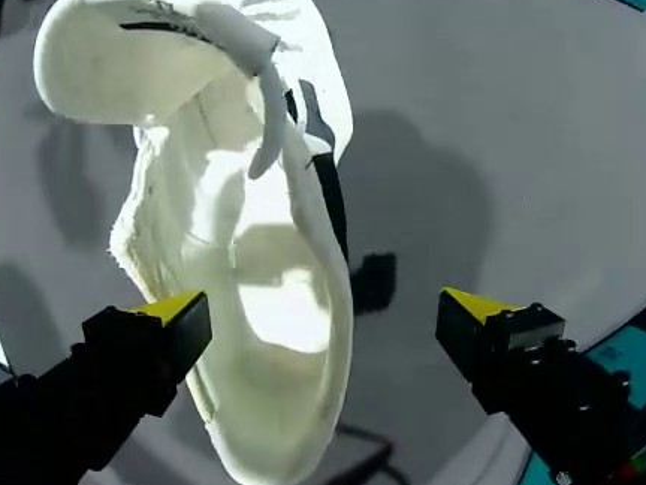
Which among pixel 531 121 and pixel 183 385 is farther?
pixel 183 385

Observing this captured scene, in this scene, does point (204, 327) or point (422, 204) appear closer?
point (204, 327)

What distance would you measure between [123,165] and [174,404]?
20.0 centimetres

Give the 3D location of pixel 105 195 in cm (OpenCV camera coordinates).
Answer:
(-16.6, -2.8, 20.0)

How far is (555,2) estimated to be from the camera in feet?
0.594

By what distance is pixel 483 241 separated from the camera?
211mm

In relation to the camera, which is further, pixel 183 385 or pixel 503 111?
pixel 183 385

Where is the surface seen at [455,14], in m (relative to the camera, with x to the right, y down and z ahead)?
(0.107, -0.174, 0.186)

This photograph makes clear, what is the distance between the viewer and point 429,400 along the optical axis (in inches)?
9.00

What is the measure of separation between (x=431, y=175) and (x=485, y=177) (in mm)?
44

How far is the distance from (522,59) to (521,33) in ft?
0.087

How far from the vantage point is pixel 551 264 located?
0.707 ft

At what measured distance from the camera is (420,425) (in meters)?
0.233

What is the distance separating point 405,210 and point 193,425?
25.0 centimetres

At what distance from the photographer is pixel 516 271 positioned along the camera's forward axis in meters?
0.215

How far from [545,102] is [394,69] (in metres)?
0.137

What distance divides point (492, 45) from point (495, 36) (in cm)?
1.1

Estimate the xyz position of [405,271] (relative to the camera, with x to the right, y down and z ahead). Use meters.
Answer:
(0.056, 0.021, 0.213)

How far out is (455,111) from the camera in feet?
0.649

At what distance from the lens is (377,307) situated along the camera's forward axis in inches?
8.50

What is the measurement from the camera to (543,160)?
20.4 cm
